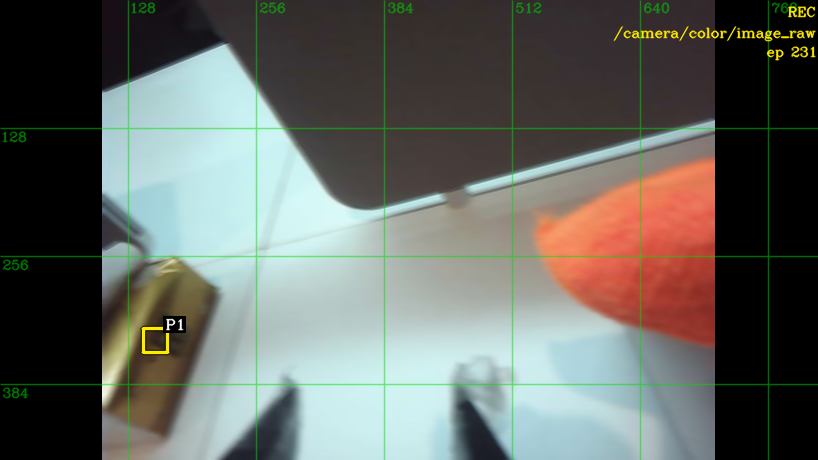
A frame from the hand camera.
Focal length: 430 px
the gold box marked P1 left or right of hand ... left
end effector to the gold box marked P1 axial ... 7.2 inches
